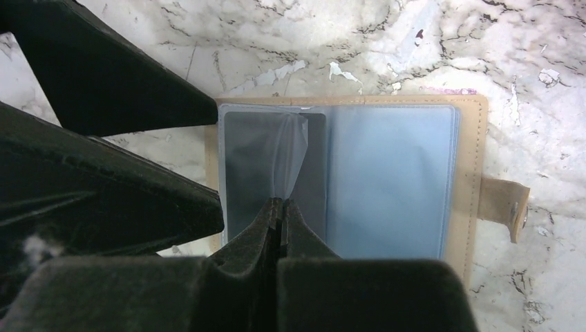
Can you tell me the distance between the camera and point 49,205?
2.88 inches

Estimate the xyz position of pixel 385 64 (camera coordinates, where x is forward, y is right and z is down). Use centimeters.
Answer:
(15.9, 4.8, -5.5)

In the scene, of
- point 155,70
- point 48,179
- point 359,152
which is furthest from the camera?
point 359,152

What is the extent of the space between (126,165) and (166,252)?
16.6 cm

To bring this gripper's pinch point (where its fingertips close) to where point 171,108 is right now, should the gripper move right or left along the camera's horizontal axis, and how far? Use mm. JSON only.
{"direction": "left", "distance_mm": 58}

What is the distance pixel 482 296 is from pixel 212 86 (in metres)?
0.199

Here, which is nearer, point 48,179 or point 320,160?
point 48,179

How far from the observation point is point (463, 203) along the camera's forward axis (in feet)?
0.509

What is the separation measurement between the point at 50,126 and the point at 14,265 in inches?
1.58

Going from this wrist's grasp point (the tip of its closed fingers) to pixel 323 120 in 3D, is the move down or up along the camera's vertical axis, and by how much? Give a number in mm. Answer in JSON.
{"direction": "up", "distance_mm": 45}

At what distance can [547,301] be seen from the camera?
15.0 cm

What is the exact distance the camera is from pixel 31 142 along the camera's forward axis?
0.063 meters

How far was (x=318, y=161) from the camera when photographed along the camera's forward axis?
16.2cm

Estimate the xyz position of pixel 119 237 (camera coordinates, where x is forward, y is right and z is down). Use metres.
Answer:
(0.085, -0.050, 0.020)

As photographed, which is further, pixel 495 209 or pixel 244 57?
pixel 244 57

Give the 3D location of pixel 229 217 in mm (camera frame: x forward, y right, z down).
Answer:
(159, -35, 26)

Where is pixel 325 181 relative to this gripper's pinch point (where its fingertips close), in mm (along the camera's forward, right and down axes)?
(16, 22, -11)

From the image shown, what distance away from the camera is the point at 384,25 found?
0.514 ft

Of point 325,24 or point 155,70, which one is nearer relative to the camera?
point 155,70

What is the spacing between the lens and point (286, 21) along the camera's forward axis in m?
0.173

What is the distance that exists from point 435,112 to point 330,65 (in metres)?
0.062

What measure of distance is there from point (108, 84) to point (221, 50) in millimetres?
73

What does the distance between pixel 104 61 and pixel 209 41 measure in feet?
0.236

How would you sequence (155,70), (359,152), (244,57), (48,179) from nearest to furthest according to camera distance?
(48,179)
(155,70)
(359,152)
(244,57)

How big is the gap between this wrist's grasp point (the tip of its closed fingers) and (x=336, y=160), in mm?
39

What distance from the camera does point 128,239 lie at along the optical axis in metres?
0.086

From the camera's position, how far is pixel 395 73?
158 mm
